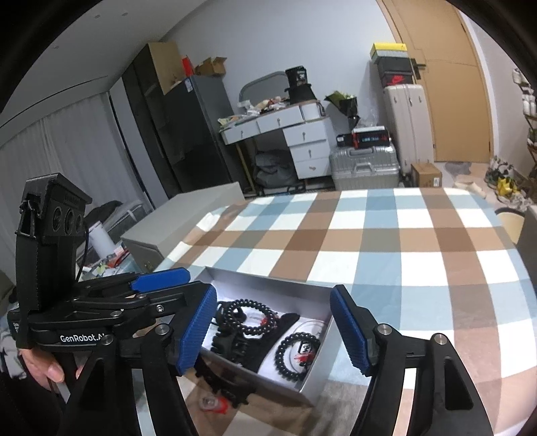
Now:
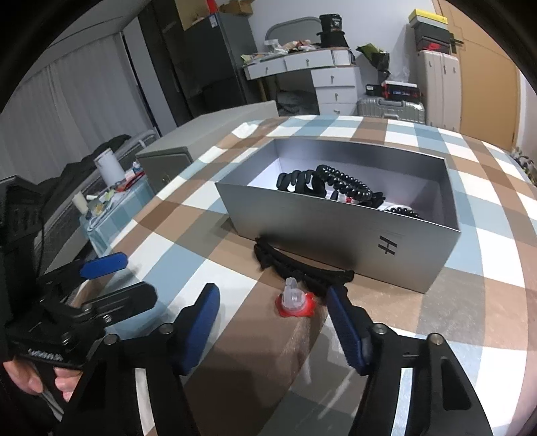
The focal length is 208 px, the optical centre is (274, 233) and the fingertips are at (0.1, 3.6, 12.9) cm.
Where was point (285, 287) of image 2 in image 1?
[208, 393]
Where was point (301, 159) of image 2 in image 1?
[230, 284]
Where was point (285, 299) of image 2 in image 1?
[204, 403]
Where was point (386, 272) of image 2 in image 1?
[279, 393]
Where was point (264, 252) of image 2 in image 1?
[199, 365]
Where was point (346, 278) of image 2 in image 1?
[249, 393]
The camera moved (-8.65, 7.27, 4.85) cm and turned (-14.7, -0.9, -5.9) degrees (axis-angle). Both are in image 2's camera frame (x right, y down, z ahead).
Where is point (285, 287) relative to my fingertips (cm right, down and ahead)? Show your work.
Match in image 1: (208, 393)
Lens distortion: too large to triangulate
Depth by eye ≈ 12.8 cm
Right of the camera ≈ 0.7 cm
Down from the camera ≈ 3.5 cm
From the fingertips = (right, down, depth) − fingertips = (0.7, 3.5, 12.8) − (0.1, 3.6, 12.9) = (0.6, -0.1, -0.1) cm
Between the fingers? yes
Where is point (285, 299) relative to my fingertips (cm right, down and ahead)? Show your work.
Match in image 1: (204, 403)
Lens distortion: too large to triangulate
Depth by eye ≈ 13.0 cm
Right of the camera ≈ 0.7 cm
Down from the camera ≈ 4.3 cm
From the fingertips = (right, down, depth) − fingertips = (0.7, 4.3, 13.0) − (0.1, 3.6, 12.9) = (0.6, 0.7, 0.1) cm
Between the fingers? yes
